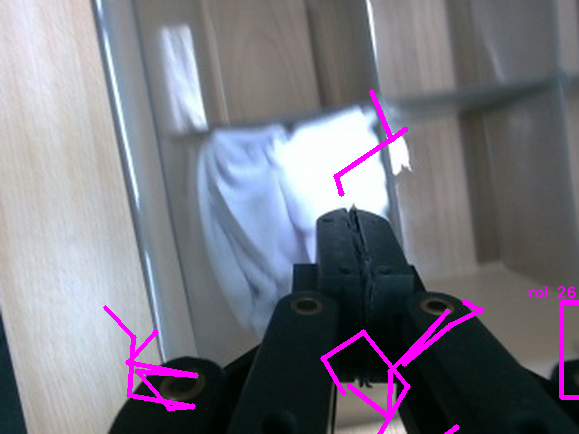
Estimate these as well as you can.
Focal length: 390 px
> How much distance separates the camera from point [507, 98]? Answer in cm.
14.5 cm
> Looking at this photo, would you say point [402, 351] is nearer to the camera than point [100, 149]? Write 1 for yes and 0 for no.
1
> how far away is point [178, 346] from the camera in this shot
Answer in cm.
17.5 cm
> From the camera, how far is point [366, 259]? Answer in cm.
8.6 cm
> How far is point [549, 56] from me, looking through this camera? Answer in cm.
16.4 cm
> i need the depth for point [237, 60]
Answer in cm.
16.5 cm
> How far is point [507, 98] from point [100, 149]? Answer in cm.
16.5 cm
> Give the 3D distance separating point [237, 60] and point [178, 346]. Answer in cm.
12.6 cm
